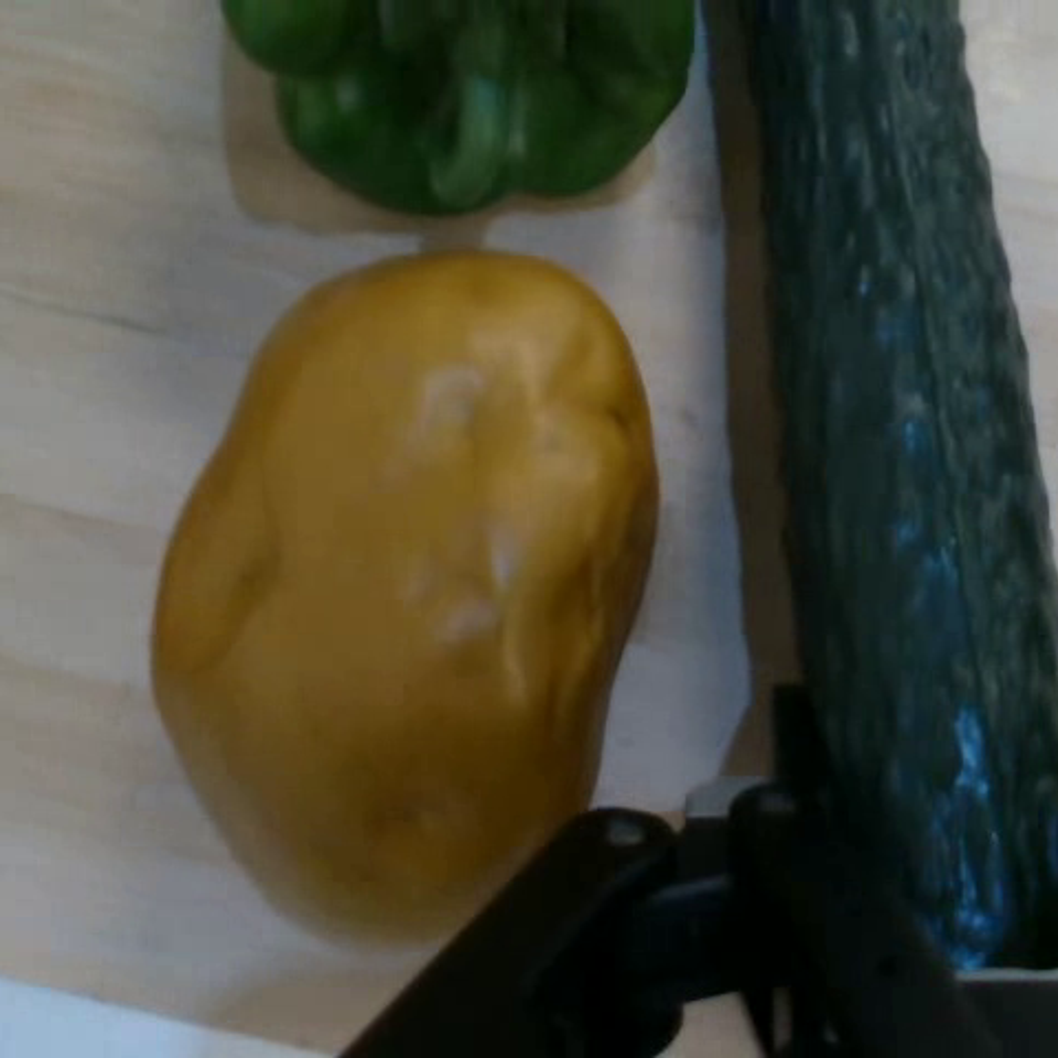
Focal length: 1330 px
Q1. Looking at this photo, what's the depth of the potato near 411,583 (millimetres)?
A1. 156mm

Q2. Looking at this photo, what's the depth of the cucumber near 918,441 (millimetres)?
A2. 154mm

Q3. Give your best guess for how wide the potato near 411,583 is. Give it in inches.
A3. 2.3in

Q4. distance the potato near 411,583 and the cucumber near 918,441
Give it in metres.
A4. 0.061m

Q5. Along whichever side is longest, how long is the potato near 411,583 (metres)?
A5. 0.101m

